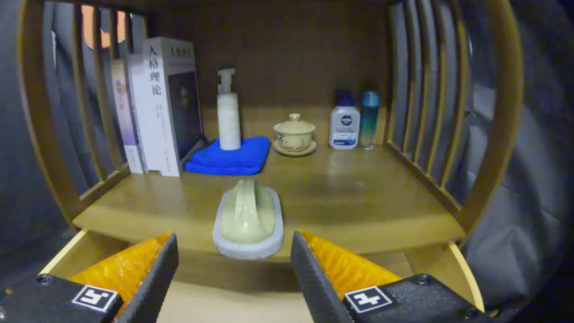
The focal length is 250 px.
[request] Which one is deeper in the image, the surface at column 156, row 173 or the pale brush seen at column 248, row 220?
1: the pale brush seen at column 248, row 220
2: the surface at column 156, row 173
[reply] 2
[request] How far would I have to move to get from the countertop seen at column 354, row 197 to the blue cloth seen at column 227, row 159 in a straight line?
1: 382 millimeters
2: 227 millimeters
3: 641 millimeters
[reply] 2
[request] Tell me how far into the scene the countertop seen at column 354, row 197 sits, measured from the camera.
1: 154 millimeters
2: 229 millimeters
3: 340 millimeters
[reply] 3
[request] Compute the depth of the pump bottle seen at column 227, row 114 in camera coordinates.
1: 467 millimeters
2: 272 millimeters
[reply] 1
